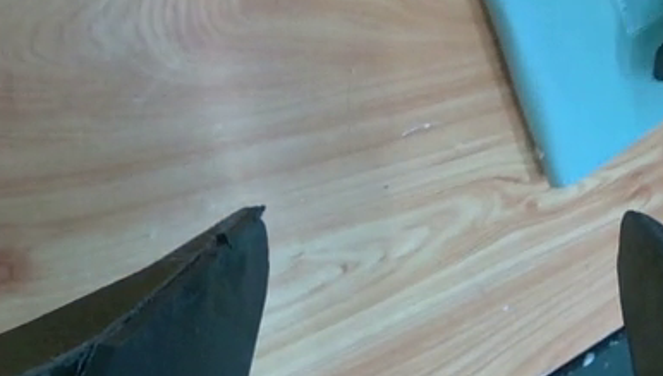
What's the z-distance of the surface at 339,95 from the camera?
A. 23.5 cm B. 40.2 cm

A. 23.5 cm

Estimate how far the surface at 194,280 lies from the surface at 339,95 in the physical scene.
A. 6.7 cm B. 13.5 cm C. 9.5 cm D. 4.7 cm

B. 13.5 cm

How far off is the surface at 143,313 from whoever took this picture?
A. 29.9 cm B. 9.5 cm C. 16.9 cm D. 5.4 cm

B. 9.5 cm

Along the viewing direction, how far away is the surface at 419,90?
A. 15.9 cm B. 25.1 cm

B. 25.1 cm

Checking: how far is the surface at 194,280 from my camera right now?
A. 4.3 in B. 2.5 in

A. 4.3 in

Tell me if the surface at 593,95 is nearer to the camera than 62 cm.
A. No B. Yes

B. Yes

